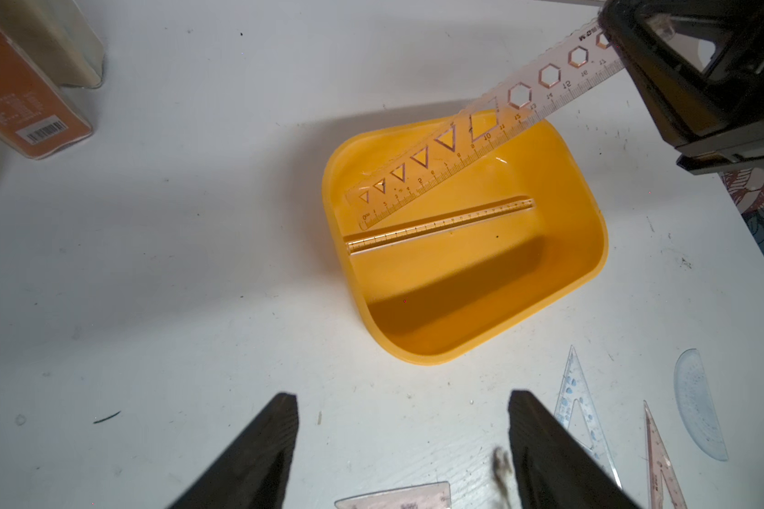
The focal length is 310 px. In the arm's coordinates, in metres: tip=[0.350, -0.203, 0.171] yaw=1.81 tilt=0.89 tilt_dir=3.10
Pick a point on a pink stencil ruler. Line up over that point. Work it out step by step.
Pink stencil ruler: pixel (470, 147)
Where the gripper would land: (337, 376)
Gap right in the image ≈ 0.058 m
Gap up in the image ≈ 0.130 m
Image right, in the arm's axes = (cos(yaw), sin(yaw)) = (cos(1.81), sin(1.81)) = (-0.237, 0.972)
Image up, in the arm's axes = (-sin(yaw), cos(yaw)) = (-0.972, -0.237)
Move = gap right × image right + gap up × image up = 0.058 × (-0.237, 0.972) + 0.130 × (-0.972, -0.237) = (-0.140, 0.026) m
Target = tip + move = (0.350, -0.203) + (-0.140, 0.026) = (0.210, -0.177) m
Length of the move = √((-0.140)² + 0.026²) = 0.142 m
Lined up before the move (within 0.02 m)? 0.142 ≥ 0.02, so no
